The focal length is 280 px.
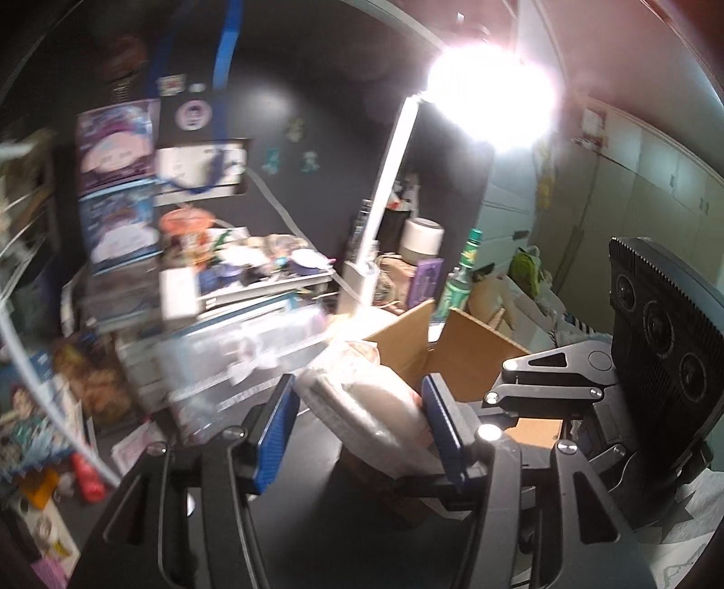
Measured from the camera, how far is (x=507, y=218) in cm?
116.0

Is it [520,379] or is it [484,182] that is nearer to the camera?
[520,379]

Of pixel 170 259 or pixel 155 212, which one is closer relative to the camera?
pixel 155 212

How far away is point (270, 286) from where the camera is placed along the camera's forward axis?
347 millimetres

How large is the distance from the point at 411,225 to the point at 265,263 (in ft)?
1.167

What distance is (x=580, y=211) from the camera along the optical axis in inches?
72.36

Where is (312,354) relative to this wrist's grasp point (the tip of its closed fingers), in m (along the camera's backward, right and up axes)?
(-0.247, -0.067, -0.033)

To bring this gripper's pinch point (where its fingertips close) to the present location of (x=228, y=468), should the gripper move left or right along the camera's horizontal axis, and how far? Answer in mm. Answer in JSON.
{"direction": "left", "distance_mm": 39}

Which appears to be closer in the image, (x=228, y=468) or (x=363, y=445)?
(x=228, y=468)

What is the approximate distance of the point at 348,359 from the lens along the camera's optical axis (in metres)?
0.117

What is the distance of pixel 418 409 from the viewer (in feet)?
0.346

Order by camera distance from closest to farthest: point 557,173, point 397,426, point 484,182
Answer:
point 397,426
point 484,182
point 557,173

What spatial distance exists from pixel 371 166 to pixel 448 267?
30.1 centimetres

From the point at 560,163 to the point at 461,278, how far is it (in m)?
2.444

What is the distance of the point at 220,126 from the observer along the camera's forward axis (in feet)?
1.074

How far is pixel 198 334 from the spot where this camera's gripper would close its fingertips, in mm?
232

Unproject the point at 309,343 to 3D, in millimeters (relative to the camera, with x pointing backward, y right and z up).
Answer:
(-373, -70, -51)

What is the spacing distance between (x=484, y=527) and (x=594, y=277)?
9.392ft

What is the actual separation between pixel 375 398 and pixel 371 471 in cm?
21.3

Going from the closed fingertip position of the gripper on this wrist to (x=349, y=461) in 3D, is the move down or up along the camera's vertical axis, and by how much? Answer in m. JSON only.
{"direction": "down", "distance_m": 0.149}

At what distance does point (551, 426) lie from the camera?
204 mm

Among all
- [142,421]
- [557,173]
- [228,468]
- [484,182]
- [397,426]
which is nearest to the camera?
[228,468]

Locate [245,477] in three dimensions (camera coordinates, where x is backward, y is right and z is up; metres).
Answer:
(-0.066, -0.035, -0.051)

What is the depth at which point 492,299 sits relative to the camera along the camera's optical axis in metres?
0.945

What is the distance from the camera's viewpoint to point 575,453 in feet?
0.196

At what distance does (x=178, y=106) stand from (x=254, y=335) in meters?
0.362

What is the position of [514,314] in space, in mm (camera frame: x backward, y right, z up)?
(-1021, 633, -35)
